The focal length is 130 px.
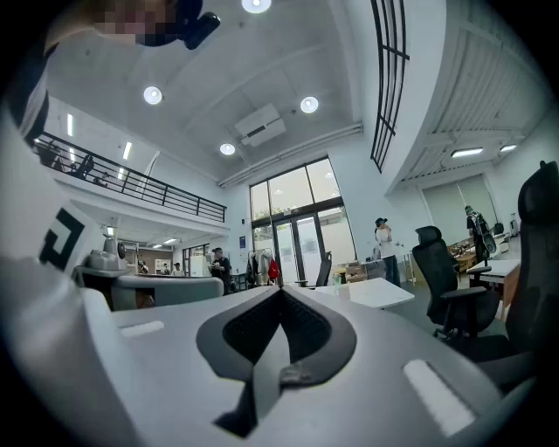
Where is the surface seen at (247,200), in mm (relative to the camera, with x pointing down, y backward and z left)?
(-886, -5396, 1411)

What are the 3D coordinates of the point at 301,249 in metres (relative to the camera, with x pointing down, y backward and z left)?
(0.918, -4.249, -0.675)

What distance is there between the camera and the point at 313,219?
4.281 metres

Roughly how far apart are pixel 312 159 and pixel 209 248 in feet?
20.114

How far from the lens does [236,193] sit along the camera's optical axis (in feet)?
18.588

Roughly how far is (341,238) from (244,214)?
3.664 meters

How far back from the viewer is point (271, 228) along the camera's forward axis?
4.873 metres

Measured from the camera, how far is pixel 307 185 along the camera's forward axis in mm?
4605

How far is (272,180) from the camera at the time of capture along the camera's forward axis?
538.0cm

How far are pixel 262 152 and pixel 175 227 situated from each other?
4.460 meters

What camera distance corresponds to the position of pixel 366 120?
2.857 metres

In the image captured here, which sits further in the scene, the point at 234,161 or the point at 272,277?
the point at 234,161

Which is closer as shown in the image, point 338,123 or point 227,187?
point 338,123

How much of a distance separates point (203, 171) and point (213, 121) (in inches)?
80.19

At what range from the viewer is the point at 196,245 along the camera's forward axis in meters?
6.410

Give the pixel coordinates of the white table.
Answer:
(372,293)

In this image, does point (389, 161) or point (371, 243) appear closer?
point (389, 161)

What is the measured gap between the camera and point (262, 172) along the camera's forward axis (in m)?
5.154
